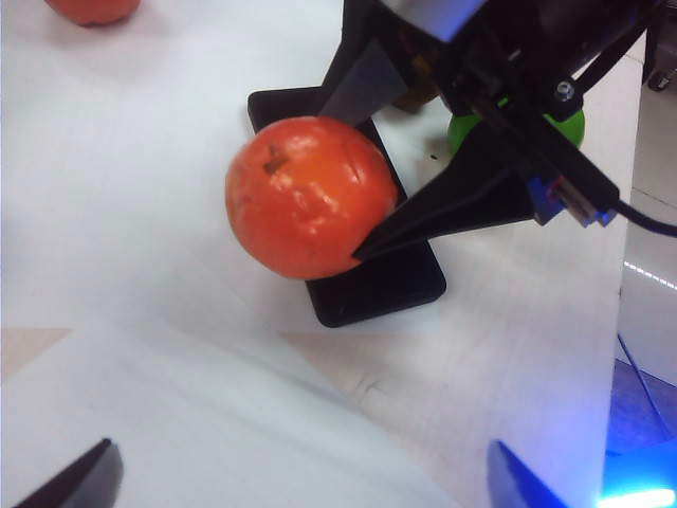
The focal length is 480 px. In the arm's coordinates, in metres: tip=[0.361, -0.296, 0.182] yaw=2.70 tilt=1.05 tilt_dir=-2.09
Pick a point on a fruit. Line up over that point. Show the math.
Fruit: pixel (310, 198)
Going straight down, the gripper lands at: (279, 502)
Error right in the picture ≈ 0.000 m
Error up in the picture ≈ 0.102 m
Picture right, in the arm's axes = (cos(yaw), sin(yaw)) = (cos(2.70), sin(2.70)) = (-0.904, 0.427)
Picture up, in the arm's axes = (-sin(yaw), cos(yaw)) = (-0.427, -0.904)
Move = error right × picture right + error up × picture up = 0.000 × (-0.904, 0.427) + 0.102 × (-0.427, -0.904) = (-0.044, -0.092) m
New position = tip + move = (0.361, -0.296) + (-0.044, -0.092) = (0.317, -0.388) m
Length of the move = √((-0.044)² + (-0.092)²) = 0.102 m
Lined up to begin with (within 0.02 m)? 0.102 ≥ 0.02, so no
